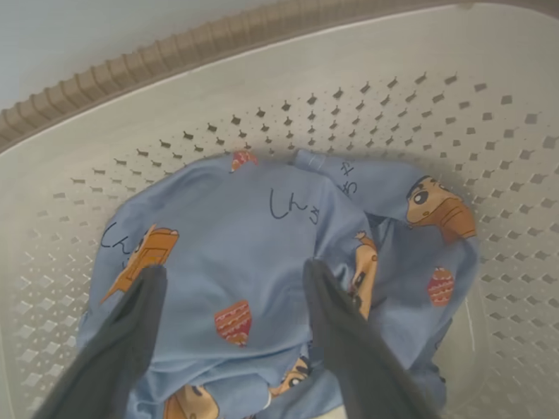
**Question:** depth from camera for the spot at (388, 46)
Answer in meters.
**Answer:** Approximately 0.138 m.

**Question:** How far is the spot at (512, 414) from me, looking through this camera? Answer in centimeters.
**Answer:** Approximately 19.6 cm.

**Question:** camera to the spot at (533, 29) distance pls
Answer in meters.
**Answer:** Approximately 0.124 m.

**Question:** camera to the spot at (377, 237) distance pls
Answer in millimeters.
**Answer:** Approximately 204 mm.

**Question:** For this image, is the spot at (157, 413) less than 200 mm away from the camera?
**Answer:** Yes.

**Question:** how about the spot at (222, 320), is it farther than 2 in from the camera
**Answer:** Yes.

